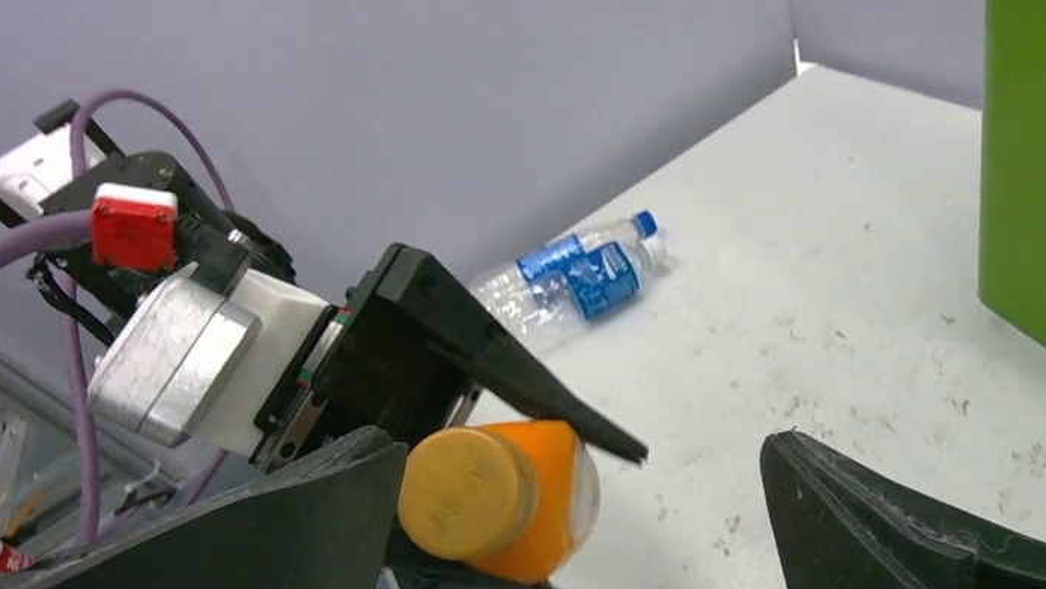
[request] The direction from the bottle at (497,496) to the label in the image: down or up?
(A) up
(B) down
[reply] A
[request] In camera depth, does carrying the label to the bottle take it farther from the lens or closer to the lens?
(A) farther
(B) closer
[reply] B
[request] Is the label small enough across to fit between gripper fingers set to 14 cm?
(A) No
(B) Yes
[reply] B
